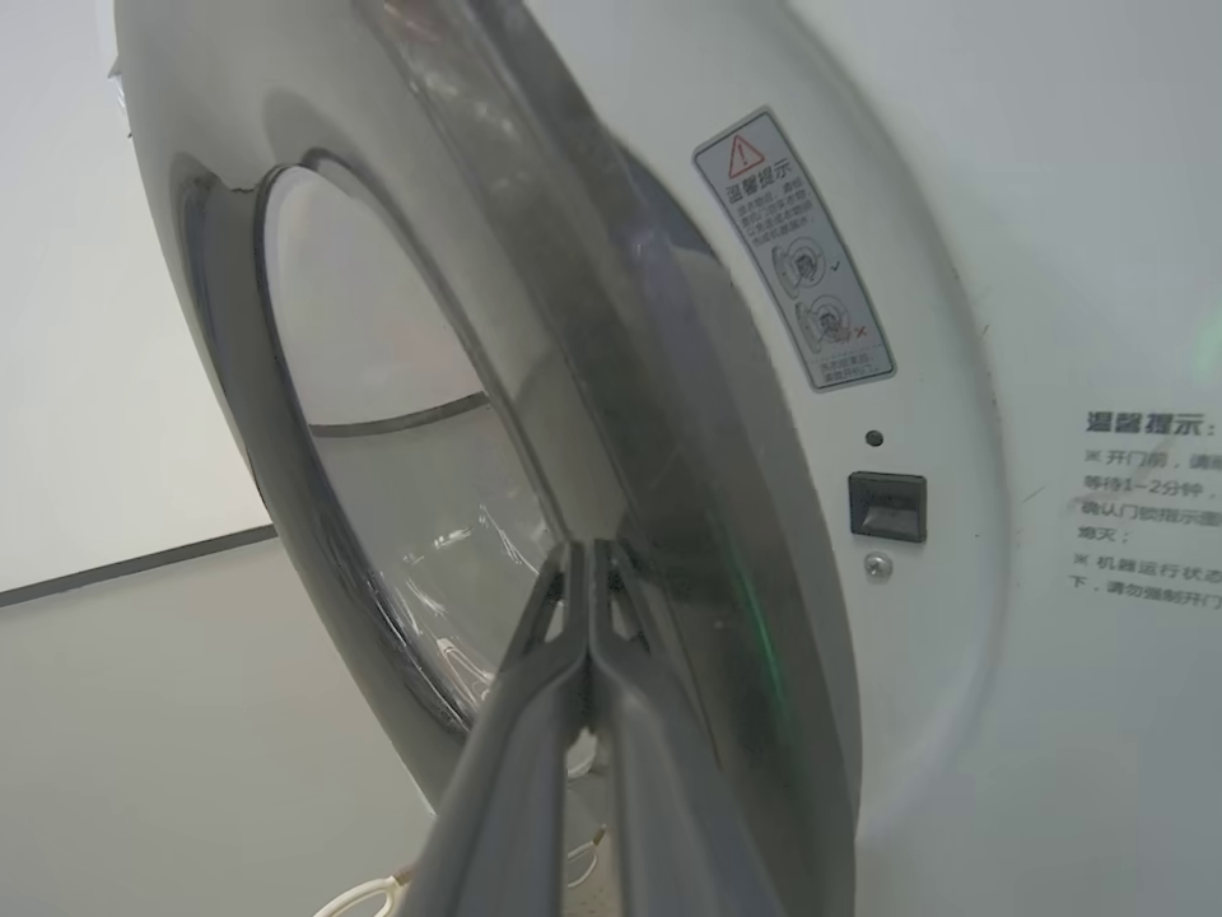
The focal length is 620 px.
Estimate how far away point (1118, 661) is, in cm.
13.8
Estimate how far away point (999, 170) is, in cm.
11.9
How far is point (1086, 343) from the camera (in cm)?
12.0
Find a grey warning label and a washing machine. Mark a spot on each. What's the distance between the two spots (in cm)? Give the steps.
Grey warning label: pixel (746, 161), depth: about 16.5 cm
Washing machine: pixel (848, 301), depth: about 16.2 cm
Difference in the image plane: about 4.6 cm
Depth difference = 16.5 - 16.2 = 0.3 cm
Straight-line distance = sqrt(difference in the image plane^2 + depth difference^2) = sqrt(4.6^2 + 0.3^2) = 4.6 cm
